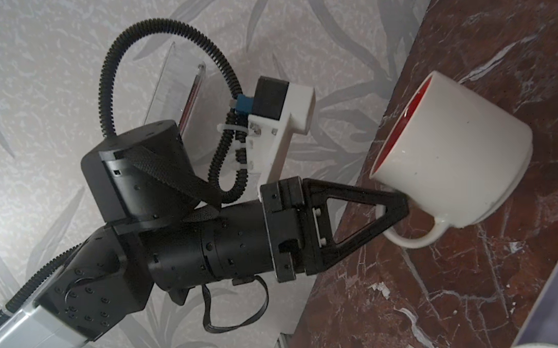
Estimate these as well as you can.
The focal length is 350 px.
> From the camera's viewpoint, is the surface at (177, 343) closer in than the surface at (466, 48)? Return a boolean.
False
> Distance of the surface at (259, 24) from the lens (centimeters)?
Close to 67.3 centimeters.
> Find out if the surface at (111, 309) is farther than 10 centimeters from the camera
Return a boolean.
True
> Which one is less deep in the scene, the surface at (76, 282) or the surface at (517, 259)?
That would be the surface at (76, 282).
